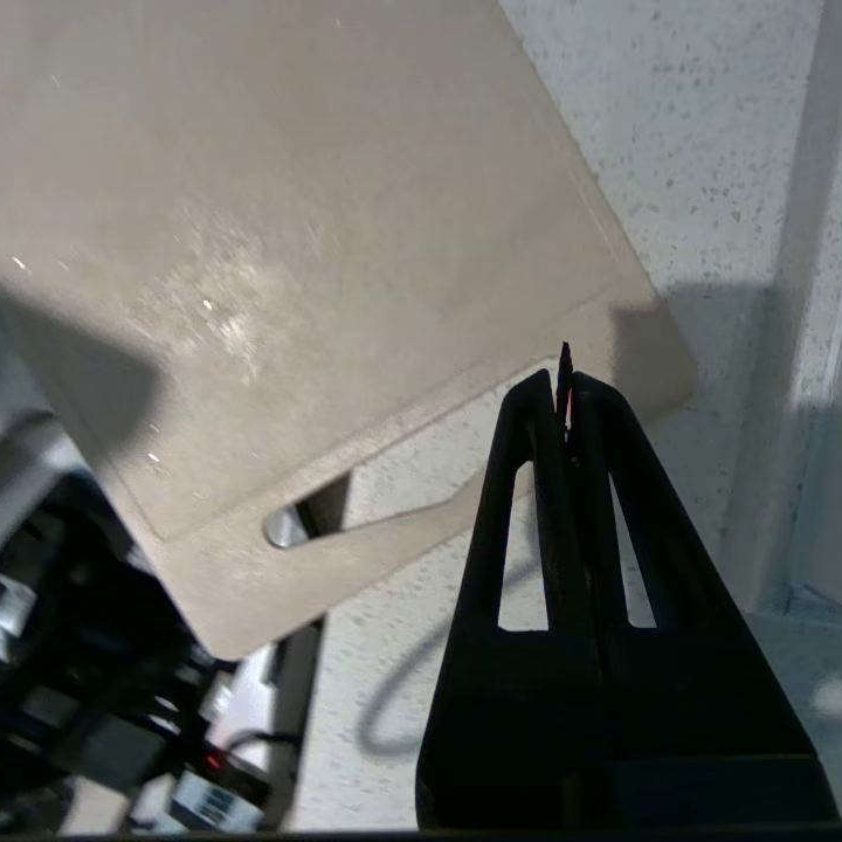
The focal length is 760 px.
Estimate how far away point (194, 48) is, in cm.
30.5
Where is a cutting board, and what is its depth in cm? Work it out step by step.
Position in the image: (270, 191)
Edge pixels: (11, 336), (517, 43)
Apparent span = √((517 − 11)² + (336 − 43)²) = 585 px
Physical span ≈ 24.4 cm
Distance = focal length × physical span / apparent span = 760 × 24.4 / 585 = 31.7 cm
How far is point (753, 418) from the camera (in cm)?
32.9
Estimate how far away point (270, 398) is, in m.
0.319
